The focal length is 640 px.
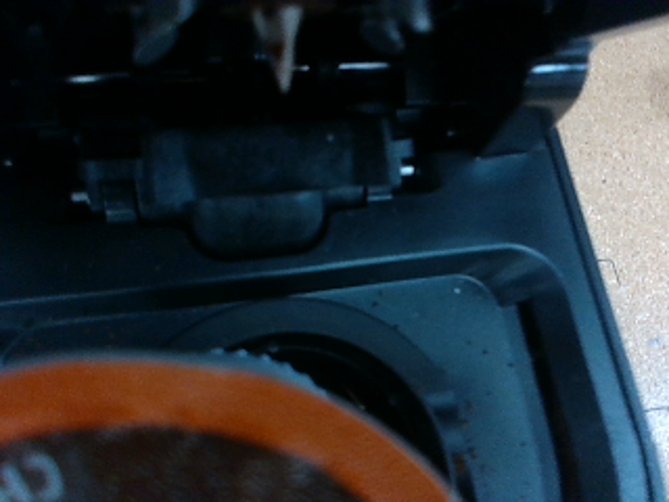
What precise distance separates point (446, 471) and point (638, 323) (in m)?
0.358

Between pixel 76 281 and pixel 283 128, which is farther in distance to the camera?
pixel 76 281

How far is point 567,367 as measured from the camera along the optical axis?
111mm

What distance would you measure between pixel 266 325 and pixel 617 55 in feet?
1.524

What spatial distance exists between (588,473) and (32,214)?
3.90 inches

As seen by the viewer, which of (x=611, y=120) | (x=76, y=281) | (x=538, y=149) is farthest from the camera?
(x=611, y=120)

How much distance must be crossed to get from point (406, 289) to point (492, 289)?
0.65 inches

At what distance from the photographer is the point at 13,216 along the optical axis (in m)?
0.100

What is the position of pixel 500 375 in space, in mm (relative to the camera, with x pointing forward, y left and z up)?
(115, -28, -22)

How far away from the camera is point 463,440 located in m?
0.104

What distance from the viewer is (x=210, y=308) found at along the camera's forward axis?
107 millimetres

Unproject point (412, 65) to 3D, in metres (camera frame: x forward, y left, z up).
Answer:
(0.120, -0.013, 0.034)

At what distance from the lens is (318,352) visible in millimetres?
110

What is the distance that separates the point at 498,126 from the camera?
0.360 feet

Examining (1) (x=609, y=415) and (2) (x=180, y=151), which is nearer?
(2) (x=180, y=151)

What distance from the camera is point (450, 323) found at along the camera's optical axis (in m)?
0.116

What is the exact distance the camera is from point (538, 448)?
0.366 feet

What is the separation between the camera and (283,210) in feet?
0.341

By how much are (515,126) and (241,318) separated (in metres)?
0.056

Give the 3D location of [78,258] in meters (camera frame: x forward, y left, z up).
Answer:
(0.100, 0.041, -0.001)

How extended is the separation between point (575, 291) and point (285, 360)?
0.052 m

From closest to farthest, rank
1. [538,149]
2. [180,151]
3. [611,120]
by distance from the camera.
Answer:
[180,151], [538,149], [611,120]

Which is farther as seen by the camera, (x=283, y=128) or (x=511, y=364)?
(x=511, y=364)
